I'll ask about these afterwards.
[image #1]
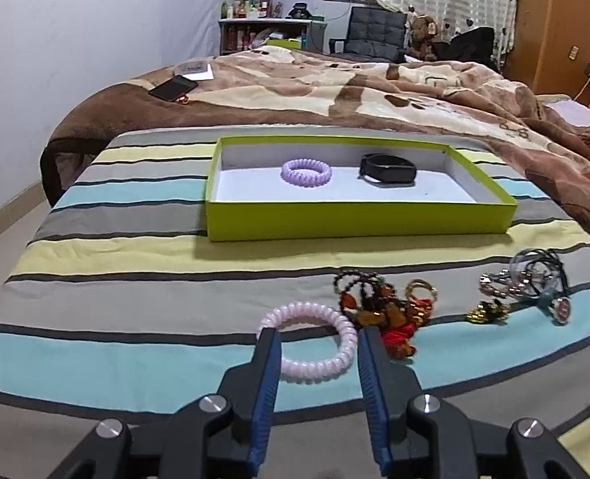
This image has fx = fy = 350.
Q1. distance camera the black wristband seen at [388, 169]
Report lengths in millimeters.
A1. 343 millimeters

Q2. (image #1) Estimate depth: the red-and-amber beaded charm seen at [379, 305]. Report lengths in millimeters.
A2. 193 millimeters

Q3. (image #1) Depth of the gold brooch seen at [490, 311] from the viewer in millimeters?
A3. 201 millimeters

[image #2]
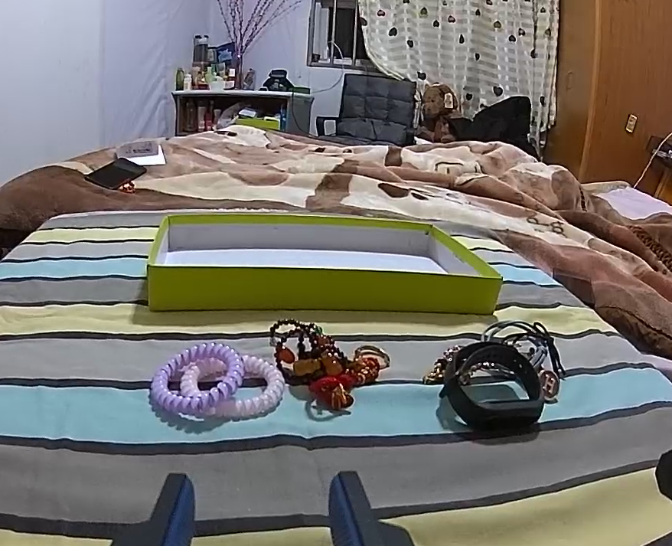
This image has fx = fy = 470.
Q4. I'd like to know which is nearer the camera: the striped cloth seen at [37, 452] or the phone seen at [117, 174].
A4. The striped cloth

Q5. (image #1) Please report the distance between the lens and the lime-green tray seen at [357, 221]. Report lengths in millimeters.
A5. 263 millimeters

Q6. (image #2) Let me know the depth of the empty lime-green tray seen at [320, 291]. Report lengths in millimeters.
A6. 339 millimeters

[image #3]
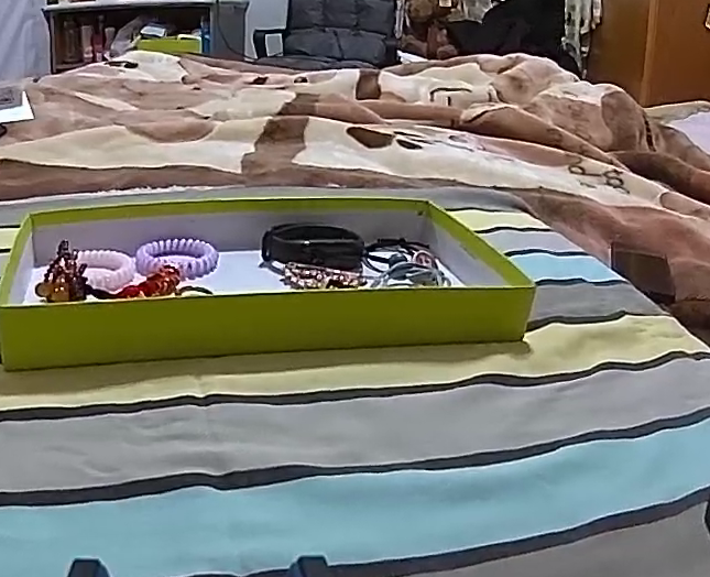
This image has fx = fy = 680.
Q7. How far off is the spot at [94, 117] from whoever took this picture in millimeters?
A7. 1084 millimeters

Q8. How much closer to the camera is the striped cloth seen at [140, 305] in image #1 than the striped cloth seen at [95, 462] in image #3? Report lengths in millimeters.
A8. 32 millimeters

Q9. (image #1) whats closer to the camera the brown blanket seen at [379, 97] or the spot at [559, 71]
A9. The brown blanket seen at [379, 97]

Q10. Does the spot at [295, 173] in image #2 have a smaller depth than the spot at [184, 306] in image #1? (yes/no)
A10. No

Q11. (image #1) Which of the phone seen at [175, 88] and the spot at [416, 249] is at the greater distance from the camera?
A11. The phone seen at [175, 88]

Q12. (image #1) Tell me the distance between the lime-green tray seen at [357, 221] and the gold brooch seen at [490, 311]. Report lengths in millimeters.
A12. 119 millimeters

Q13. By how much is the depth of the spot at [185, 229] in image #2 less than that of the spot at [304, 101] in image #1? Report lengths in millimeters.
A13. 409 millimeters

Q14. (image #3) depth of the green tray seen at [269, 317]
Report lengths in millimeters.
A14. 317 millimeters

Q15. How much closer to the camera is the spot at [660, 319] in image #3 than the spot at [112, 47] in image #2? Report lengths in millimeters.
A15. 1513 millimeters

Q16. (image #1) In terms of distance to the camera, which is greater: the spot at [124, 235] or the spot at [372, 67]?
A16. The spot at [372, 67]

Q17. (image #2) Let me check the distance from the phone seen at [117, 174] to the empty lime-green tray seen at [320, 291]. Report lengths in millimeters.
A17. 810 millimeters

